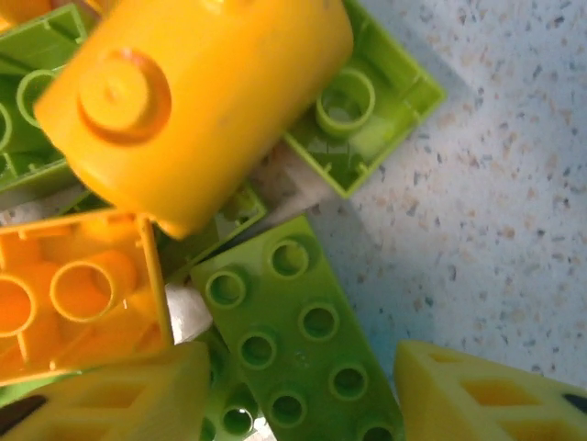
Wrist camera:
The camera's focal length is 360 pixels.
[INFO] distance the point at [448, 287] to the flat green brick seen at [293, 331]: 47 mm
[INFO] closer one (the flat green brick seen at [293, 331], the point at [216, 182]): The point at [216, 182]
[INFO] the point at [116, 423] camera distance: 56 mm
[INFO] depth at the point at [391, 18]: 98 mm
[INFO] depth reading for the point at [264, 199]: 103 mm
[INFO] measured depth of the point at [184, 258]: 105 mm
